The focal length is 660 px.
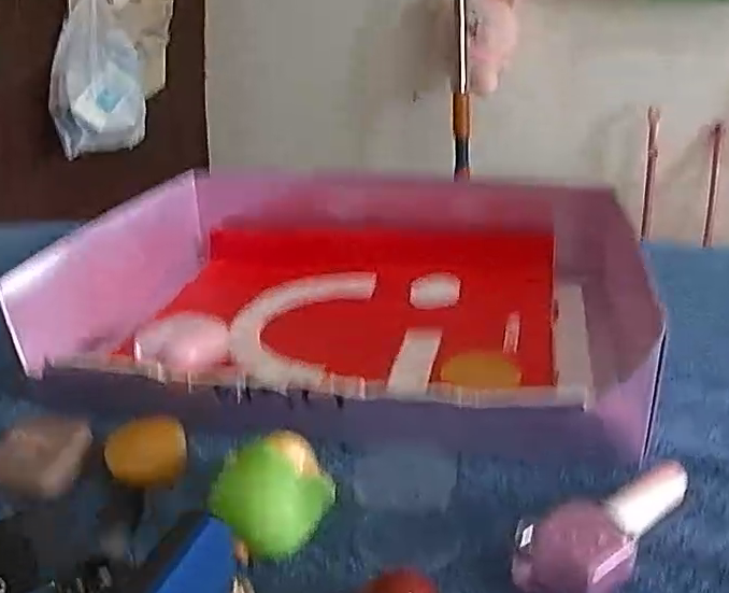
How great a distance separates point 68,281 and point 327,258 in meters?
0.188

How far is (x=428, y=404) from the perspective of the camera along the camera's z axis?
0.258 metres

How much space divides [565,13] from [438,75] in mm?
308

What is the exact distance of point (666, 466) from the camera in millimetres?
237

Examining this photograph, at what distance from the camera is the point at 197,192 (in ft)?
1.632

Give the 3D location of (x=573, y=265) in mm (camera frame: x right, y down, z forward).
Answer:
(146, -23, 446)

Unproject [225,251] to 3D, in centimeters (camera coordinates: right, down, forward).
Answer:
(-10.7, -3.4, 49.6)

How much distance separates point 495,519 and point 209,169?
4.988 ft

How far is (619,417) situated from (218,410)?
0.172 meters

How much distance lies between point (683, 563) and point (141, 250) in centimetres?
37.4

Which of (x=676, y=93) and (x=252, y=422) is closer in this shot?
(x=252, y=422)

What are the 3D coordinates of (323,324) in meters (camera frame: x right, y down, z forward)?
(-0.025, 0.017, 0.404)

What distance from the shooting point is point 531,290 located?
1.380 feet

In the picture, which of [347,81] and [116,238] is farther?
[347,81]

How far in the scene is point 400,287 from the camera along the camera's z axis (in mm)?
442

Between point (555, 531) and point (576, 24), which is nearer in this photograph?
point (555, 531)

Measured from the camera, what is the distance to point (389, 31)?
1.386 metres

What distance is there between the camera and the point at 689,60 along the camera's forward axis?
3.980 ft

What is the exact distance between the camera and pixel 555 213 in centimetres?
43.8

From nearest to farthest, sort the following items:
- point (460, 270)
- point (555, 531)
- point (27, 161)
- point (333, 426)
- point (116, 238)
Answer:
point (555, 531)
point (333, 426)
point (116, 238)
point (460, 270)
point (27, 161)

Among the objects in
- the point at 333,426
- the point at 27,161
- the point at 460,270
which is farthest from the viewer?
the point at 27,161

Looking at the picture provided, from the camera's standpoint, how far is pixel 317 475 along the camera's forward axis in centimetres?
24.0

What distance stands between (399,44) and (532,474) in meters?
1.293
